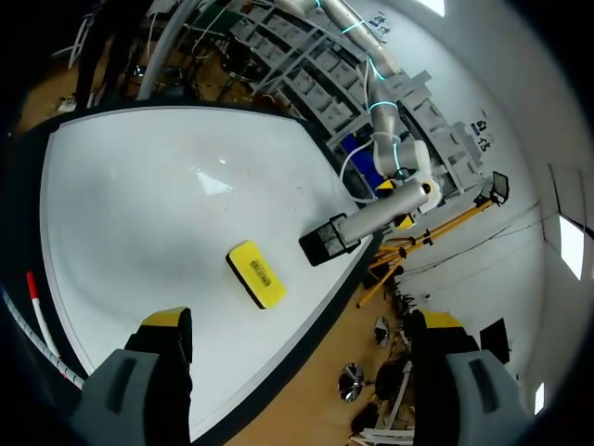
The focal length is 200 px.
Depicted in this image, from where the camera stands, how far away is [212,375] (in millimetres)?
189

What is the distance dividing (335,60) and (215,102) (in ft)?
6.682

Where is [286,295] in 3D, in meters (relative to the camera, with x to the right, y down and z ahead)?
(-0.028, 0.126, 0.346)

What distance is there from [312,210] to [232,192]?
0.231 m

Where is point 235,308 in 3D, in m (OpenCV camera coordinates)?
(-0.101, 0.123, 0.269)

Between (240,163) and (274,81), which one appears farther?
(274,81)

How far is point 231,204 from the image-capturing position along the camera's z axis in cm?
35.2

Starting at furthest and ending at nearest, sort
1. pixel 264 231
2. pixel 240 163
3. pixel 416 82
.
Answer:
1. pixel 416 82
2. pixel 240 163
3. pixel 264 231

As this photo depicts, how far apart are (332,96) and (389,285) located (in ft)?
8.140

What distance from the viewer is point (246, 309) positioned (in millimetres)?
280

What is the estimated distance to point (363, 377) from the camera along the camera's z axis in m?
1.340

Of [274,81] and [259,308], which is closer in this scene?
[259,308]

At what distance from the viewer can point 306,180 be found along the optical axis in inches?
22.86

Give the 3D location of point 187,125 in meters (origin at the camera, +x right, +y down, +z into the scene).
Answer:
(-0.260, -0.231, 0.348)

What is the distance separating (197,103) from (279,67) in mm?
2346

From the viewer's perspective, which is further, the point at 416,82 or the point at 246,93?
the point at 246,93

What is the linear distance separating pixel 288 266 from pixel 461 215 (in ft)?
6.493

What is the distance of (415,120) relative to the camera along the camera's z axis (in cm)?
145.4

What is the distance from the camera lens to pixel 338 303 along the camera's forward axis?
0.431m

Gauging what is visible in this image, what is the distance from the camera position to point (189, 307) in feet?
0.726

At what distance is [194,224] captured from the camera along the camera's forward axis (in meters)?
0.282

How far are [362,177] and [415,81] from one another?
1.212 metres

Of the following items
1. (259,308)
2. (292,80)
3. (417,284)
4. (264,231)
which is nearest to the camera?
(259,308)
